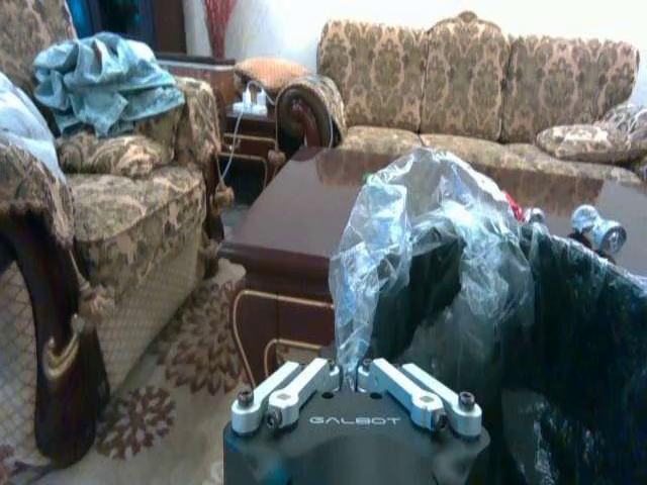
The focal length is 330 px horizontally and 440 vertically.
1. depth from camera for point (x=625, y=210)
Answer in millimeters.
1035 mm
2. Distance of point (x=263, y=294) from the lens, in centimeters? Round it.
77 cm
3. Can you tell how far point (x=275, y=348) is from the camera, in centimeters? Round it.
82 cm
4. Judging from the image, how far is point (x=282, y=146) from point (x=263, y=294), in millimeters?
1271 mm
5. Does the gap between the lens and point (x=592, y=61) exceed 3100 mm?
nope
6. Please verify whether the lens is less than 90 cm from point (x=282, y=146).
nope
